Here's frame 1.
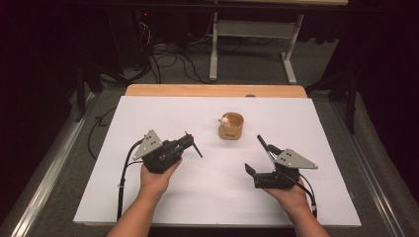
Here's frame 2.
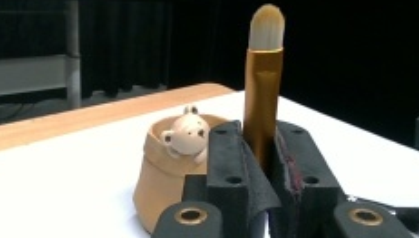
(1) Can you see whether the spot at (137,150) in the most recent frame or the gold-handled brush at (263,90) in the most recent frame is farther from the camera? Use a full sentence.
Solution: Of the spot at (137,150) in the most recent frame and the gold-handled brush at (263,90) in the most recent frame, the one sitting further away is the spot at (137,150) in the most recent frame.
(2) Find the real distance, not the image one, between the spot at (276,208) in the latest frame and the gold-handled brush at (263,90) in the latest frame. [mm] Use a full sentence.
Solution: In the real scene, the spot at (276,208) in the latest frame and the gold-handled brush at (263,90) in the latest frame are separated by 30 millimetres, point to point.
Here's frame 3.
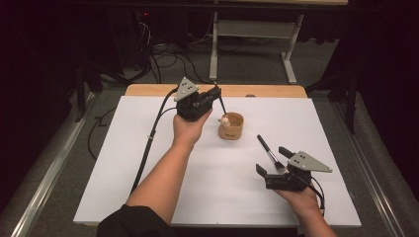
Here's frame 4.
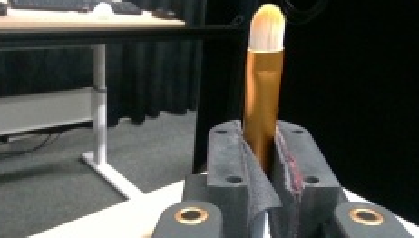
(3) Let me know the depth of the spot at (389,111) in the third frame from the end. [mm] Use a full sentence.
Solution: The camera's distance to the spot at (389,111) in the third frame from the end comes out to 1197 millimetres.
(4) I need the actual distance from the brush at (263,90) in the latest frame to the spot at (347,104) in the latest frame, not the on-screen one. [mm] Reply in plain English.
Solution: Straight-line distance, the brush at (263,90) in the latest frame to the spot at (347,104) in the latest frame: 1246 millimetres.
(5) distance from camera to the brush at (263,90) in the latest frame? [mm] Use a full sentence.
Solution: The distance between the lens and the brush at (263,90) in the latest frame is 99 millimetres.
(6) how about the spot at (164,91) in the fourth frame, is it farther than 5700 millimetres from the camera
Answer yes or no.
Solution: no
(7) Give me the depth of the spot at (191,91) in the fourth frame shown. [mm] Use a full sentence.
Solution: The camera depth at the spot at (191,91) in the fourth frame shown is 2672 millimetres.
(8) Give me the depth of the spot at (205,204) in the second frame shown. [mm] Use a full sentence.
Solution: From the look of it, the spot at (205,204) in the second frame shown is 75 millimetres from the camera.
